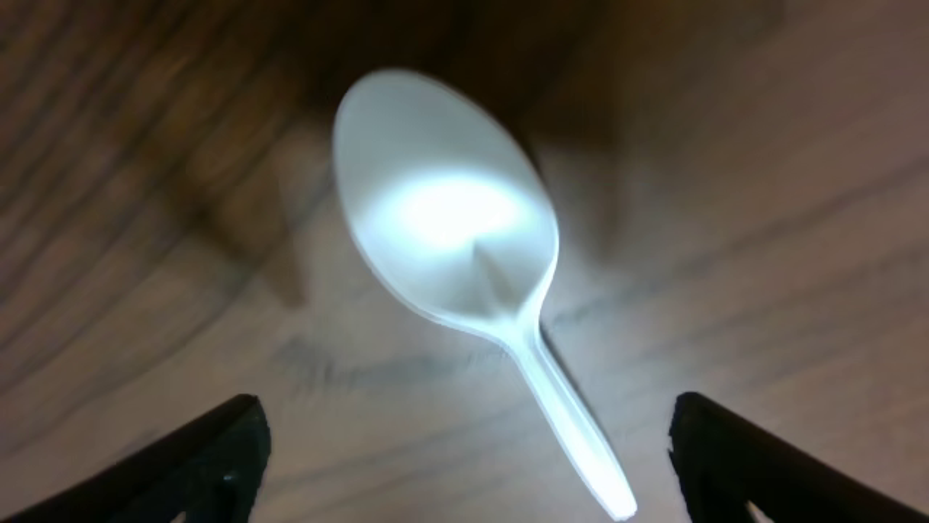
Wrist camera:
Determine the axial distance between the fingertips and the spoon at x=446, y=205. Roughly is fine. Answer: Approximately 2cm.
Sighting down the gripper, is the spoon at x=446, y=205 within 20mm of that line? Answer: No
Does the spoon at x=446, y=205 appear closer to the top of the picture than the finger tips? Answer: Yes.
